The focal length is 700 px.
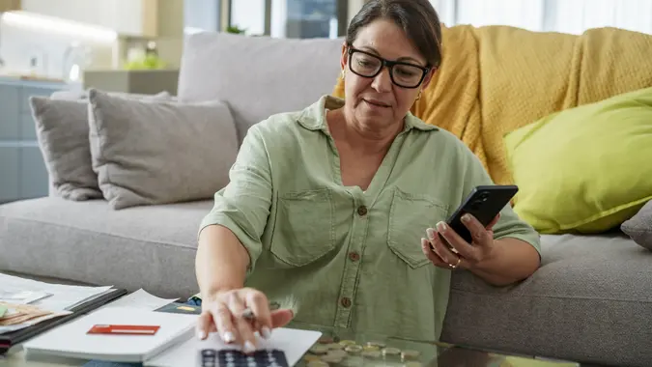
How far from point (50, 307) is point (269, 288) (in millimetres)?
388

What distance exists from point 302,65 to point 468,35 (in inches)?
20.5

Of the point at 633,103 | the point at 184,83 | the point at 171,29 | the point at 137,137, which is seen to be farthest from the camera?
the point at 171,29

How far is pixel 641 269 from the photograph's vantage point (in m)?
1.31

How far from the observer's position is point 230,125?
2195mm

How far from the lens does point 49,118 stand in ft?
6.59

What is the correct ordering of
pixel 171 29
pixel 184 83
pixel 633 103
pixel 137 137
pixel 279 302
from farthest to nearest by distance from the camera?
pixel 171 29 > pixel 184 83 > pixel 137 137 > pixel 633 103 > pixel 279 302

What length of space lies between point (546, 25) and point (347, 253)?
12.1 ft

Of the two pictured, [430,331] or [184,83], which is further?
[184,83]

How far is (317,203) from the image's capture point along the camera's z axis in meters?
1.26

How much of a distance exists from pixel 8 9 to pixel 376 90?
12.0 ft

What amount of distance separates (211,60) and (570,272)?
140cm

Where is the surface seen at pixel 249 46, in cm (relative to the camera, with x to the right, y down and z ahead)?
(-25, -44, 228)

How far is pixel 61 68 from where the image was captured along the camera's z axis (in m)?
5.18

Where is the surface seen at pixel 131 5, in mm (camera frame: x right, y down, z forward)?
(-1460, -1340, 5289)

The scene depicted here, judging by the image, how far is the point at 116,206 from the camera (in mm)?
1902

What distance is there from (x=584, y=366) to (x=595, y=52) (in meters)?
1.13

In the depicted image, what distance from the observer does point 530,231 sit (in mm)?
1358

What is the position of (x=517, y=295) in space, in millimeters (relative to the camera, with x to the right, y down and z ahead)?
(363, 212, 1335)

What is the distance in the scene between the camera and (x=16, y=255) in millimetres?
1895

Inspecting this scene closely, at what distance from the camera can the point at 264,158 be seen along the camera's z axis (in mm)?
1259

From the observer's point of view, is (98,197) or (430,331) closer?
(430,331)

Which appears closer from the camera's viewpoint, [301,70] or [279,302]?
[279,302]
